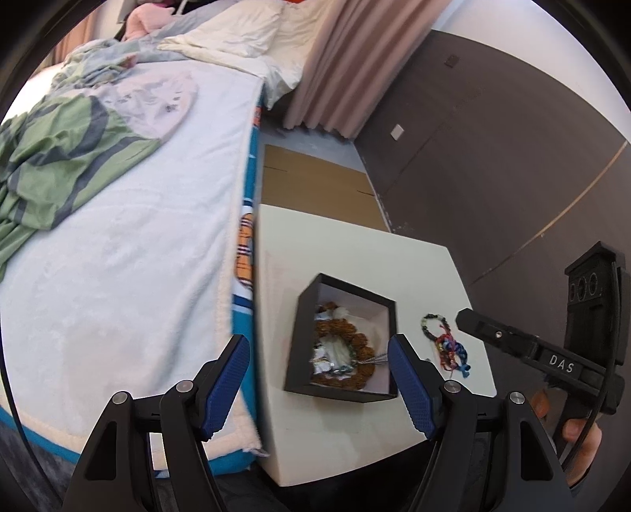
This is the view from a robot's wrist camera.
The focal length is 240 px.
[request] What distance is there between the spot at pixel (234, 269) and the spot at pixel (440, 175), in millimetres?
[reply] They're about 1069 millimeters apart.
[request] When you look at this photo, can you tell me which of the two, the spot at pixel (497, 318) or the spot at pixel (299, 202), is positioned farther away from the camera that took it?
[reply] The spot at pixel (299, 202), by depth.
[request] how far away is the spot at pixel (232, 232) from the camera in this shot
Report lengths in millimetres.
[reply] 301 millimeters or so.
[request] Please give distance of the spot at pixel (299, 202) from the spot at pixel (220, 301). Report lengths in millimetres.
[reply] Estimated: 913 millimeters.
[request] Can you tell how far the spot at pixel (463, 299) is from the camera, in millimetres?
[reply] About 452 millimeters.
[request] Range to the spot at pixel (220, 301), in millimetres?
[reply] About 248 millimeters from the camera.
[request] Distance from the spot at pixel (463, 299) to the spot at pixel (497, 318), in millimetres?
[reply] About 398 millimeters, straight-line.
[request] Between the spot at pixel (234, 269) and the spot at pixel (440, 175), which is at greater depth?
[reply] Farther: the spot at pixel (440, 175)
